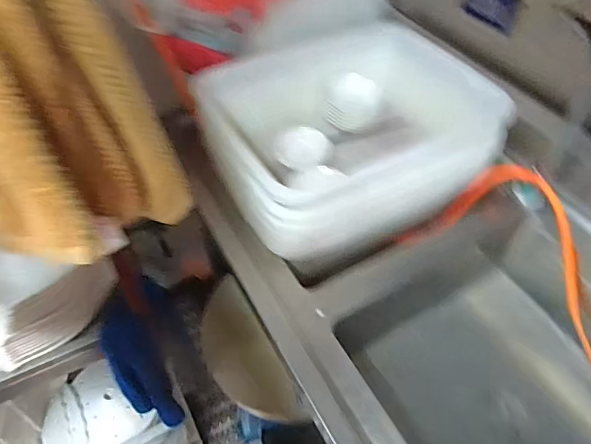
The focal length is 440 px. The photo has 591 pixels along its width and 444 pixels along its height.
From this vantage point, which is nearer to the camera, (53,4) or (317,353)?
(53,4)

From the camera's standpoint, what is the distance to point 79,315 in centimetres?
66.7

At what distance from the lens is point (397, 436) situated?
611mm

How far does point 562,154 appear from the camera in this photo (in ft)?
2.758

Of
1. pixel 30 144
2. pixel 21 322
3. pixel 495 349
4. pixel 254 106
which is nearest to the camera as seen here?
pixel 30 144

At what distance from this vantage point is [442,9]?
3.701 feet

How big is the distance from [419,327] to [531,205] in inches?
13.02

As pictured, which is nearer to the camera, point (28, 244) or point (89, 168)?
point (28, 244)

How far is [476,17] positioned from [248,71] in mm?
539

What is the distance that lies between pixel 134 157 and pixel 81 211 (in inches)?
4.70

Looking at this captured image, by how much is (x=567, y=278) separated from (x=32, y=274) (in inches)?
36.15

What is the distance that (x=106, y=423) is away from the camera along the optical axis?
1011 mm

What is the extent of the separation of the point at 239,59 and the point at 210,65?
0.069 metres

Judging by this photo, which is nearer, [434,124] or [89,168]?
[89,168]

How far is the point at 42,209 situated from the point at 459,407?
788 millimetres

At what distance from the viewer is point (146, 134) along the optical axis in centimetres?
49.6

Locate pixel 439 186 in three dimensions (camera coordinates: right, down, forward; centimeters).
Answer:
(29.4, -7.2, 88.7)

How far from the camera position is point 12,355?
2.051 ft

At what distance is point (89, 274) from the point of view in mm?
630

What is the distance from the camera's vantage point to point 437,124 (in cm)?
92.6

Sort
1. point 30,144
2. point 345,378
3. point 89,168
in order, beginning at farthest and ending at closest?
point 345,378 → point 89,168 → point 30,144

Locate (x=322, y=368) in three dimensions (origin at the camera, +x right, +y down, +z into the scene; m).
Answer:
(0.040, 0.221, 0.659)

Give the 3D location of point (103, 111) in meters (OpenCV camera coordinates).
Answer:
(-0.190, -0.110, 0.432)
